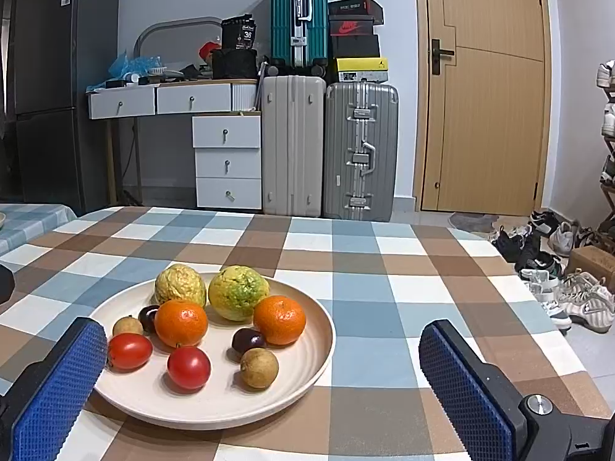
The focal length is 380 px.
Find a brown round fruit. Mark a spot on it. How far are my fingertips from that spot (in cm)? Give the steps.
Where the fingertips would meet: pixel (266, 323), depth ≈ 12.9 cm
Brown round fruit: pixel (261, 367), depth ≈ 23.9 cm
Forward = object depth - fingertip depth = 23.9 - 12.9 = 11.0 cm
Right of the fingertips ≈ -0.2 cm
Down from the fingertips ≈ 6.2 cm
Straight-line distance = √(forward² + right² + down²) = √(11.0² + (-0.2)² + 6.2²) = 12.6 cm
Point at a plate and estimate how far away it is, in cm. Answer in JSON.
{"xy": [144, 392], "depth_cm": 23.9}
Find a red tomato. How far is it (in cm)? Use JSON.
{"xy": [188, 367], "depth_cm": 23.3}
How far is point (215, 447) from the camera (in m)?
0.199
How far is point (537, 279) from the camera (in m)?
1.042
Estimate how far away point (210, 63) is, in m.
1.984
